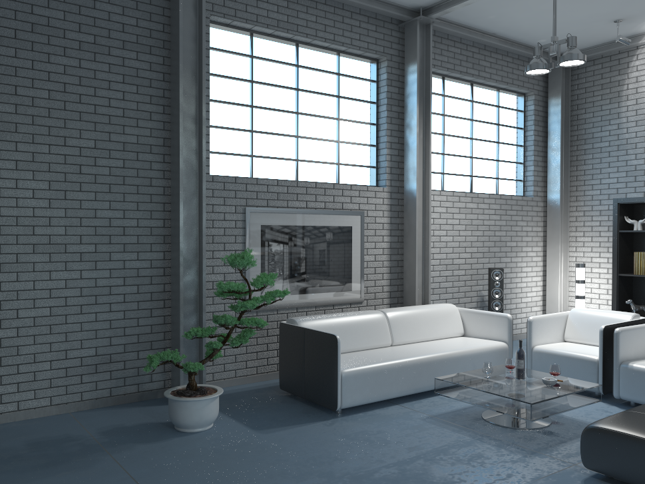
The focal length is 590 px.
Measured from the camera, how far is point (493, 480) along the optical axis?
3490mm

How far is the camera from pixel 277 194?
5.93 meters

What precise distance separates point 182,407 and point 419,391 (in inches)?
82.2

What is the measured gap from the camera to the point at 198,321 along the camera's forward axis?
5210mm

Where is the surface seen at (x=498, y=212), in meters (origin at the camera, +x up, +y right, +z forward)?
(0.40, 2.37, 7.97)

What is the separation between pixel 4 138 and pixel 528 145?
673 centimetres

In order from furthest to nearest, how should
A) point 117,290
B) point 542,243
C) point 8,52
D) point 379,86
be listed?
1. point 542,243
2. point 379,86
3. point 117,290
4. point 8,52

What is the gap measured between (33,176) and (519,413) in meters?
4.08

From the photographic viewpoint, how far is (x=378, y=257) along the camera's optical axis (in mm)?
6726

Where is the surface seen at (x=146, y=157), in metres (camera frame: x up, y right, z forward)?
(0.74, -1.53, 5.14)

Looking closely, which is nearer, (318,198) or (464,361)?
(464,361)

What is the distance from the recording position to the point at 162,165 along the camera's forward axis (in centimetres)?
523

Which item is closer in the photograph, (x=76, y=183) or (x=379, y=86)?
(x=76, y=183)

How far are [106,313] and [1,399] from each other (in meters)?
0.99

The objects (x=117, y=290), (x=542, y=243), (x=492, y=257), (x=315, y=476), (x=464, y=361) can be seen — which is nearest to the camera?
(x=315, y=476)

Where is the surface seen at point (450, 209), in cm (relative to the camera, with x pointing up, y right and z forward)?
(41, 161, 743)

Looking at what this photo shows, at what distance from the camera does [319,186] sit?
623 cm

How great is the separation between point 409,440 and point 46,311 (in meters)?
2.99

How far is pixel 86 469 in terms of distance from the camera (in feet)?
11.9

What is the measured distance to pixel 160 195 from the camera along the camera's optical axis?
17.1ft

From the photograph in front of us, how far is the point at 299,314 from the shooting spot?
240 inches

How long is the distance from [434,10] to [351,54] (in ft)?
3.36

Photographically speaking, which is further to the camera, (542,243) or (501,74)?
(542,243)
